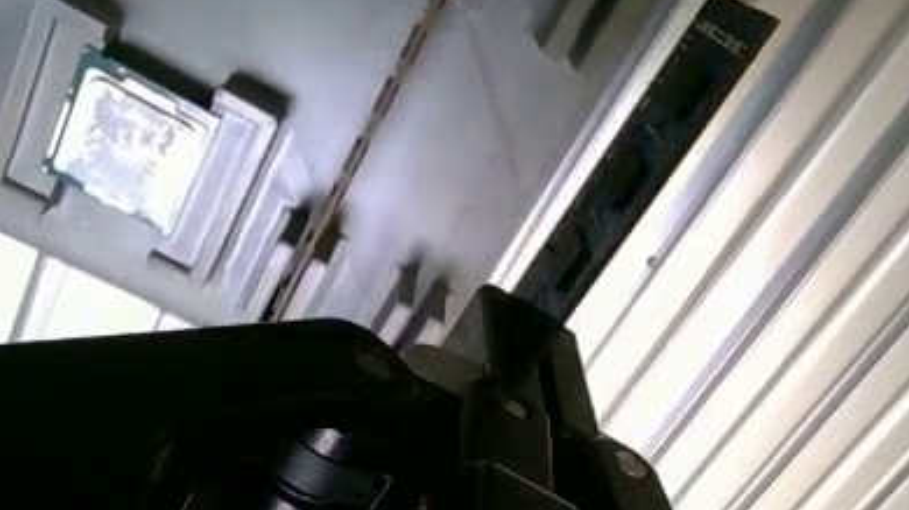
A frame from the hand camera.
distance from camera to the ram in cm?
13.9 cm

Next: overall length of the ram. I need it in cm.
5.5 cm

